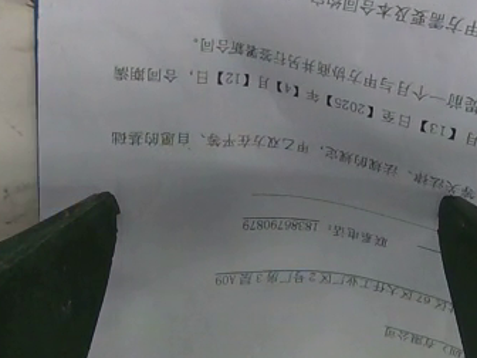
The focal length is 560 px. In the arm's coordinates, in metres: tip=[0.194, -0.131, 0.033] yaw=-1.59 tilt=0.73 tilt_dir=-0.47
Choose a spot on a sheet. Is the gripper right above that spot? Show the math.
Sheet: pixel (332, 10)
Spot straight below the gripper: (261, 192)
Gap right in the image ≈ 0.016 m
Gap up in the image ≈ 0.051 m
Image right, in the arm's axes = (cos(yaw), sin(yaw)) = (cos(-1.59), sin(-1.59)) = (-0.019, -1.000)
Image up, in the arm's axes = (-sin(yaw), cos(yaw)) = (1.000, -0.019)
Move = gap right × image right + gap up × image up = 0.016 × (-0.019, -1.000) + 0.051 × (1.000, -0.019) = (0.051, -0.017) m
Goal = tip + move = (0.194, -0.131) + (0.051, -0.017) = (0.245, -0.148) m
Distance to move = √(0.051² + (-0.017)²) = 0.054 m
Lined up (within 0.02 m)? 0.054 ≥ 0.02, so no
